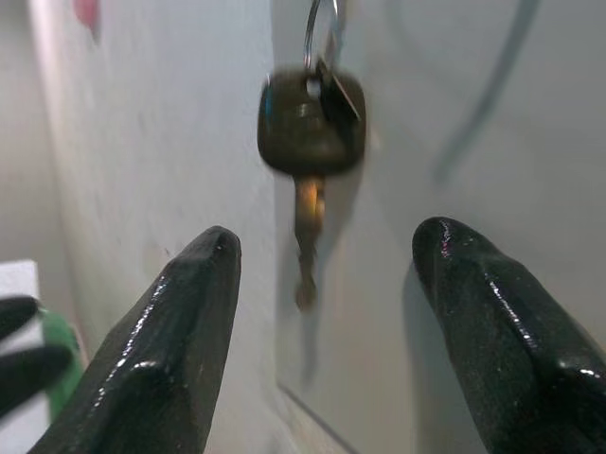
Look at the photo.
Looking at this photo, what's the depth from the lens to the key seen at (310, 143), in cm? The key seen at (310, 143) lies at roughly 11.3 centimetres from the camera.
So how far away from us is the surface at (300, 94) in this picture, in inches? Along the camera's viewing axis, the surface at (300, 94) is 4.4 inches out.
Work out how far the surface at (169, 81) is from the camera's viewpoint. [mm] The range from the camera to the surface at (169, 81) is 261 millimetres.
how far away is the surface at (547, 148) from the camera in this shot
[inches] From the viewpoint of this photo, the surface at (547, 148) is 2.9 inches away.
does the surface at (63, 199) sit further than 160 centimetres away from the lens No
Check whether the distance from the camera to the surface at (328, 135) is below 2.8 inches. No
